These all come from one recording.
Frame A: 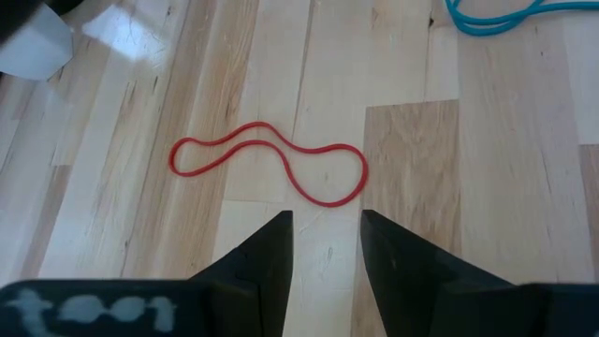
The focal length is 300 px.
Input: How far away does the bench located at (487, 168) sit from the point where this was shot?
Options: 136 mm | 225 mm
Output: 136 mm
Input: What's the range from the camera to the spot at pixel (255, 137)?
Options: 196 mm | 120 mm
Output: 196 mm
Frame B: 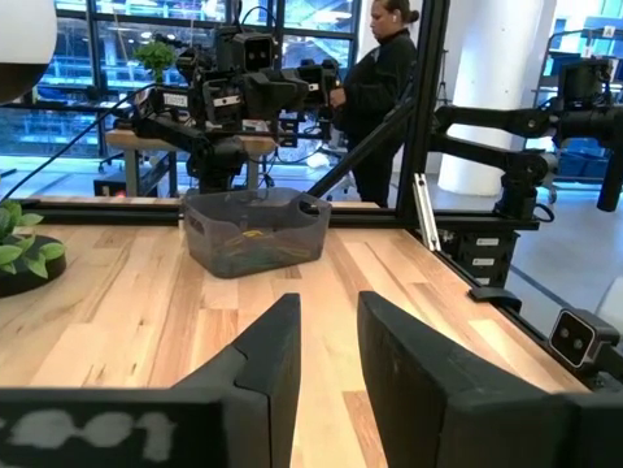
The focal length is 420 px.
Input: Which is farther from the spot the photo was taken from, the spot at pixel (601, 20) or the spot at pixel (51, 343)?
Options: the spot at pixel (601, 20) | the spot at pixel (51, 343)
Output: the spot at pixel (601, 20)
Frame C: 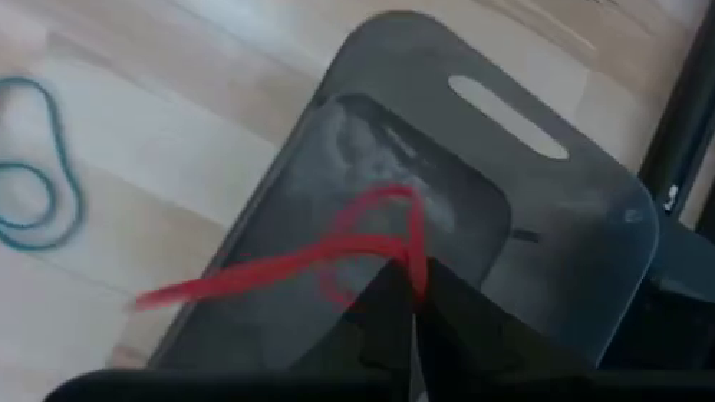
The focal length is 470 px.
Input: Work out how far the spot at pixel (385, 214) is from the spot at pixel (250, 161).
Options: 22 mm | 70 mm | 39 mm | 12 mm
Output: 70 mm
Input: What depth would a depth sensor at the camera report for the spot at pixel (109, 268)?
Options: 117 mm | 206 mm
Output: 206 mm
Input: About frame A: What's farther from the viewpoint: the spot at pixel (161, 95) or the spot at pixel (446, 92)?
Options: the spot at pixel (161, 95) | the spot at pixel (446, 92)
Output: the spot at pixel (161, 95)
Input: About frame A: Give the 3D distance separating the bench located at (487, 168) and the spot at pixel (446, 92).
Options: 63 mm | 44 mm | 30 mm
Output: 44 mm
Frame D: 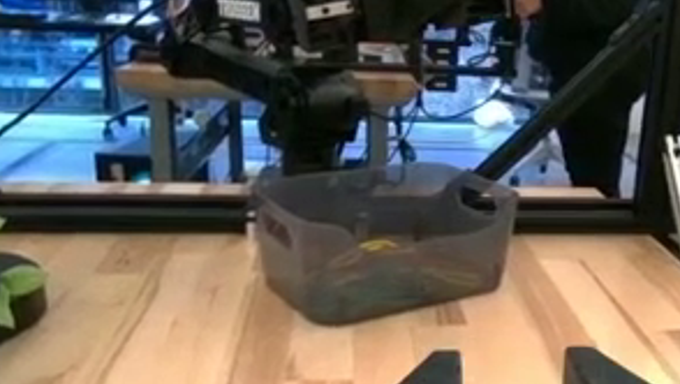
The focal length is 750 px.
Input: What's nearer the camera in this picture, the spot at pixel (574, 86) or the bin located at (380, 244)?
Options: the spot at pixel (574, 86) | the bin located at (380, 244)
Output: the bin located at (380, 244)
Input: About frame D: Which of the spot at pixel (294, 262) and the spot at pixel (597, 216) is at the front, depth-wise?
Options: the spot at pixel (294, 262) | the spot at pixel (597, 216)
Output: the spot at pixel (294, 262)
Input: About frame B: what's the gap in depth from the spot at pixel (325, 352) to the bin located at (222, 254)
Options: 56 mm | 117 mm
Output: 117 mm
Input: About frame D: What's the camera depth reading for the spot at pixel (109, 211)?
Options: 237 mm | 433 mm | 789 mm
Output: 789 mm
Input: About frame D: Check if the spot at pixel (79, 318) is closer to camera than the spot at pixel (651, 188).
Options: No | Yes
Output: Yes
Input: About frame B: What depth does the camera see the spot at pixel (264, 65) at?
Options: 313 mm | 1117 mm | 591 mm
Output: 591 mm
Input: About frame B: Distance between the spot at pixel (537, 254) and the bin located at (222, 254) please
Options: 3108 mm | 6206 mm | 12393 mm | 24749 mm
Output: 3108 mm
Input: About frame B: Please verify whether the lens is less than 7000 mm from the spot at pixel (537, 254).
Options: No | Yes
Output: Yes
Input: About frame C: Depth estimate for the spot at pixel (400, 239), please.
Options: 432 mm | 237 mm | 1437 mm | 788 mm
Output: 237 mm
